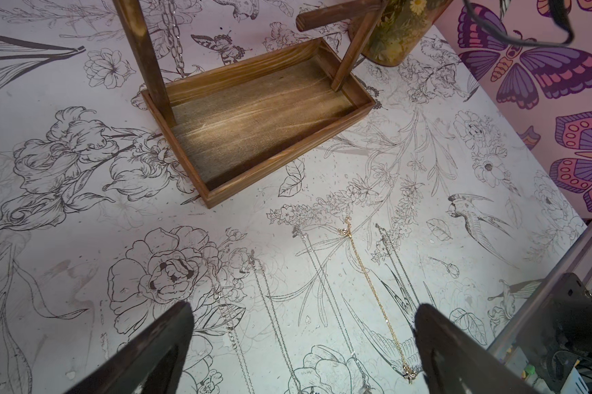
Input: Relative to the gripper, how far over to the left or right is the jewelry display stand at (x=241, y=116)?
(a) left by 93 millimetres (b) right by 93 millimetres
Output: (a) left by 93 millimetres
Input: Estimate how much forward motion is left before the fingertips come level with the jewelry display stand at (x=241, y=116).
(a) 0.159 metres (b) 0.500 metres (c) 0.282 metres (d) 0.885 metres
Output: (c) 0.282 metres
